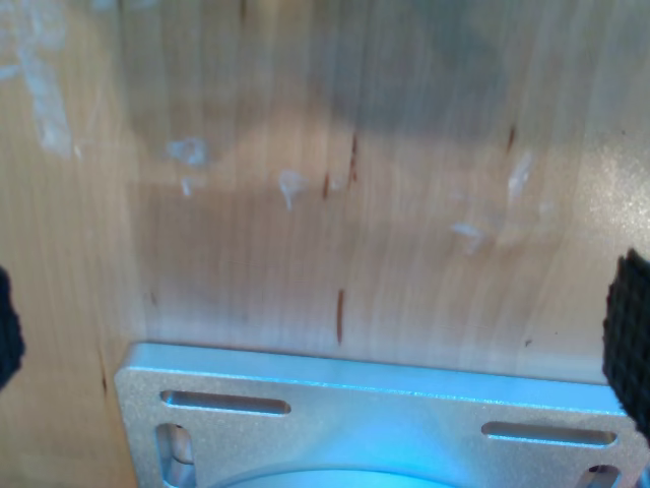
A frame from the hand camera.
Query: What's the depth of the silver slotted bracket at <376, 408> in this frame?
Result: 0.153 m
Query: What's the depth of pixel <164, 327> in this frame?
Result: 0.151 m
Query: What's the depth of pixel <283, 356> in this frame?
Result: 0.154 m
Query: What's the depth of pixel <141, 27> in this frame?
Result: 0.108 m
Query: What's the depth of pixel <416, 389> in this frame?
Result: 0.150 m
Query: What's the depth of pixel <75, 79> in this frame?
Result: 0.115 m
